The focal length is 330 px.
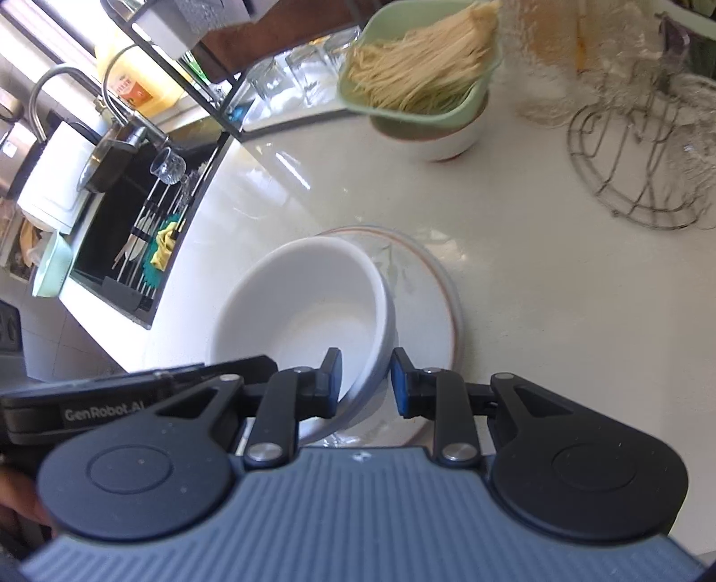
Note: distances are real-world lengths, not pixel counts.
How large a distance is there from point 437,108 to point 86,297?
81.6cm

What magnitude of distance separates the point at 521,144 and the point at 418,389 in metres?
0.291

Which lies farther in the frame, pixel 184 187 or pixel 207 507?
pixel 184 187

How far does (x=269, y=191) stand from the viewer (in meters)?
0.407

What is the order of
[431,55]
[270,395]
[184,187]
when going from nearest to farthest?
1. [270,395]
2. [431,55]
3. [184,187]

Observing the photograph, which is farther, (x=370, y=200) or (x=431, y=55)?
(x=370, y=200)

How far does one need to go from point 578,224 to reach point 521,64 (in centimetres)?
15.8

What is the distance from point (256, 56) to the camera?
40.3 centimetres

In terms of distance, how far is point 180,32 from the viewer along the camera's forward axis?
0.956 ft

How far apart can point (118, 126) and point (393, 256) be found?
105.1 cm

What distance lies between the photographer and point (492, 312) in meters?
0.244

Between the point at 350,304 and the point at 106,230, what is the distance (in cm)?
106.3

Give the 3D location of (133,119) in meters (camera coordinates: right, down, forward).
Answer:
(-0.548, -0.369, 0.585)

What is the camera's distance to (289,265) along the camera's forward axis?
0.176 metres

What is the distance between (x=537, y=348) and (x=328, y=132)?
0.352 meters

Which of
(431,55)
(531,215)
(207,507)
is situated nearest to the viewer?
(207,507)

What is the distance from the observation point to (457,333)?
0.201 meters

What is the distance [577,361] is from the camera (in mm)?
202

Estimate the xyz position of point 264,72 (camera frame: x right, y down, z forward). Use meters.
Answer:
(-0.148, -0.304, 0.416)

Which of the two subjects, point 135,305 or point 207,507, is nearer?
point 207,507

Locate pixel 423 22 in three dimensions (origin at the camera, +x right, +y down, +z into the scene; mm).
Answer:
(55, -230, 235)

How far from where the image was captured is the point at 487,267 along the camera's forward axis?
0.850 ft

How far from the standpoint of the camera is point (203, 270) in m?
0.404
